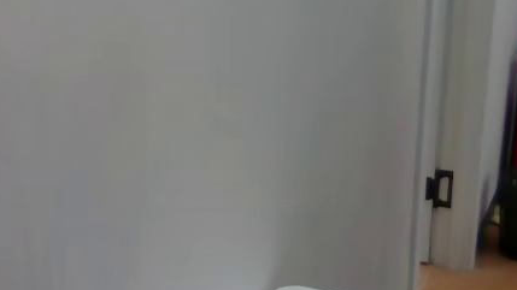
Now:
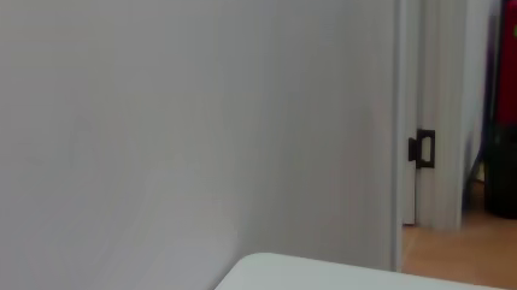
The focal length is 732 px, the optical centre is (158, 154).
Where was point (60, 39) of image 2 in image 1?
[136, 84]
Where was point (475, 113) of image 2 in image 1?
[493, 156]
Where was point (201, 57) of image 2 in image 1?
[250, 100]
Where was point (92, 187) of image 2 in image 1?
[152, 218]
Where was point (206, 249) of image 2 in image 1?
[244, 280]
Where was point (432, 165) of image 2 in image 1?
[448, 205]
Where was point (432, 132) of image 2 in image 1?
[449, 173]
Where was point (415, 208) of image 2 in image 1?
[430, 247]
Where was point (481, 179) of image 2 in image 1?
[496, 222]
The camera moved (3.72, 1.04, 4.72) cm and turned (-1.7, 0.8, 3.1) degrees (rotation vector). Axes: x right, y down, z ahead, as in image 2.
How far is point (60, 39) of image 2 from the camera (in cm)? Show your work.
Same point in image 1: (136, 84)
Lens distortion: small
Corrected for the turn = (136, 84) rotated by (1.7, -0.8, -3.1) degrees = (121, 64)
Parallax in x = 121 − 60 = 61 px
Pixels from centre = 121 − 158 = -37 px
Depth = (focal length × move right − pixels from centre × move ahead) / parallax = (732 × 3.72 − (-37) × 4.72) / 61 = (2723.04 − (-174.64)) / 61 = 2897.68 / 61 = 47.5 cm
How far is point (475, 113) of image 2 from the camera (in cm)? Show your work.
Same point in image 1: (493, 156)
Lens distortion: small
Corrected for the turn = (493, 156) rotated by (1.7, -0.8, -3.1) degrees = (480, 117)
Parallax in x = 480 − 475 = 5 px, too small to triangulate
Depth ≈ 253.1 cm
